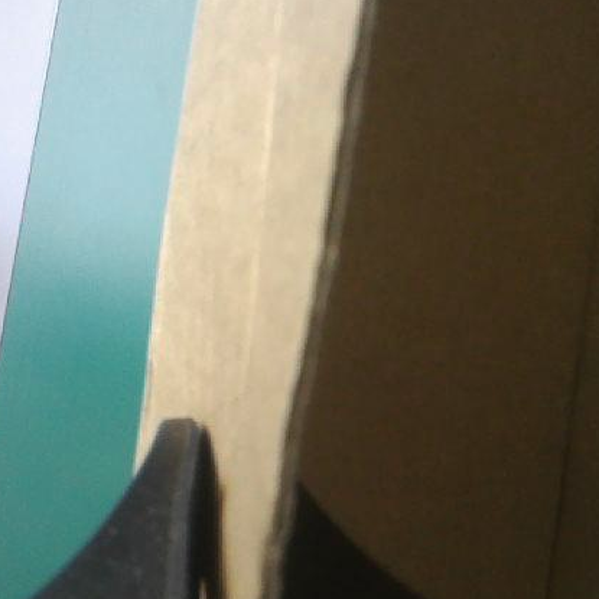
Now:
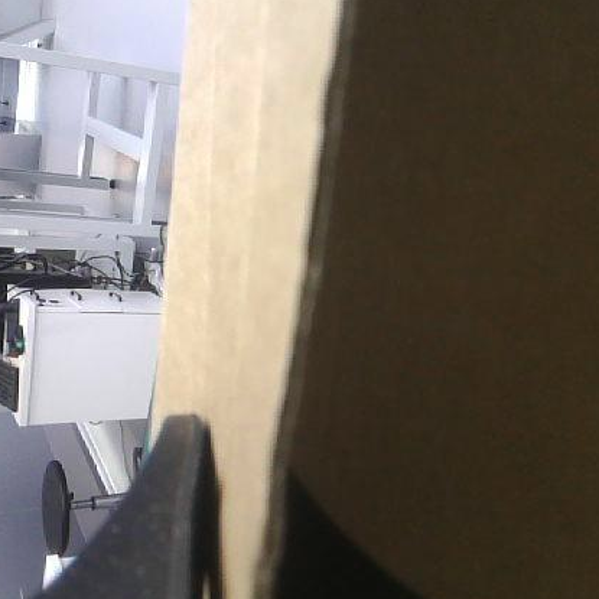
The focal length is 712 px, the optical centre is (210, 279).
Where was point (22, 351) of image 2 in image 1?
out of view
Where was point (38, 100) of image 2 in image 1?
out of view
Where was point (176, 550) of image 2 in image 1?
on the gripper
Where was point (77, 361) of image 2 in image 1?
out of view
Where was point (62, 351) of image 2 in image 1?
out of view
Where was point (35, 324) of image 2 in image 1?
out of view
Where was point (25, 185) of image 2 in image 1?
out of view
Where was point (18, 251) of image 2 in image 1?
out of view
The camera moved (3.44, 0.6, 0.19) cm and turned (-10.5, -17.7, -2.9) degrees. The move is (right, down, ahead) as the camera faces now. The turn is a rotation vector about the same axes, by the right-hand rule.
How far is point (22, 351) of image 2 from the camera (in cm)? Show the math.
In image 1: out of view, so can't triangulate
Estimated depth ~ 244.9 cm
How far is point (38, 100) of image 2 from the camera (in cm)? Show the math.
In image 1: out of view, so can't triangulate
Estimated depth ~ 457.9 cm
